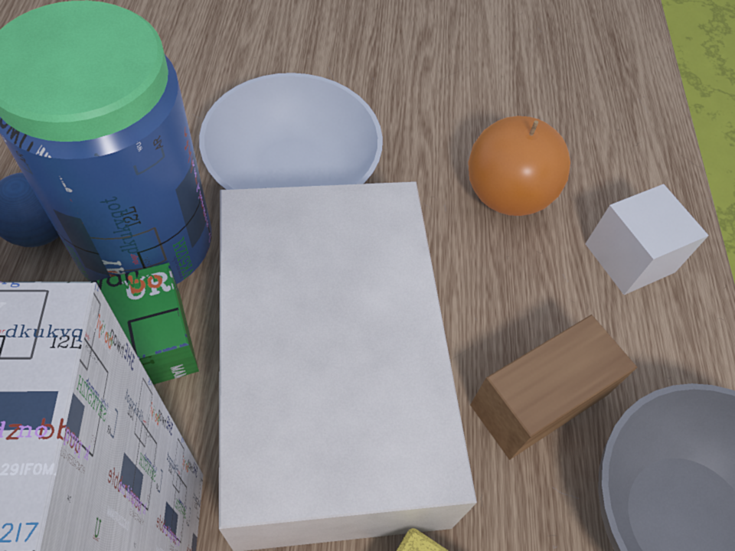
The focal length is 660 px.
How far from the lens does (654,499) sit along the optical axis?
33.4 centimetres

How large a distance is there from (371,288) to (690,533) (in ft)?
0.656

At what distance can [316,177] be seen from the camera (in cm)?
42.7

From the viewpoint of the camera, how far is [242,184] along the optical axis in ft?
1.354

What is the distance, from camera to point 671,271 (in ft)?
1.334

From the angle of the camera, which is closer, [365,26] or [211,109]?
[211,109]

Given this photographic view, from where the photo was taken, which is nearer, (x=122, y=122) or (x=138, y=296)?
(x=122, y=122)

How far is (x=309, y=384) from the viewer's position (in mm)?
294

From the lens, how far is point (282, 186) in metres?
0.421

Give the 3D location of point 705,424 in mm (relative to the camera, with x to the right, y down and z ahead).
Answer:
(176, 77, 342)

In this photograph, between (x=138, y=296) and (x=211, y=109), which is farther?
(x=211, y=109)

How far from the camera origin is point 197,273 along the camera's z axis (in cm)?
38.8

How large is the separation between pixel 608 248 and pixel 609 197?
0.057m

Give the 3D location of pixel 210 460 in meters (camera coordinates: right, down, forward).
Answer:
(-0.079, 0.094, 0.333)

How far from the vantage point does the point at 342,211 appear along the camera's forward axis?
0.345 metres

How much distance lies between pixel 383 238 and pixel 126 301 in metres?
0.135

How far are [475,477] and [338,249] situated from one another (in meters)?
0.136

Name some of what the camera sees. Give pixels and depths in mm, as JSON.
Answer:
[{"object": "block", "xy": [550, 385], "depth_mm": 323}, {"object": "bowl", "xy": [290, 135], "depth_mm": 444}]
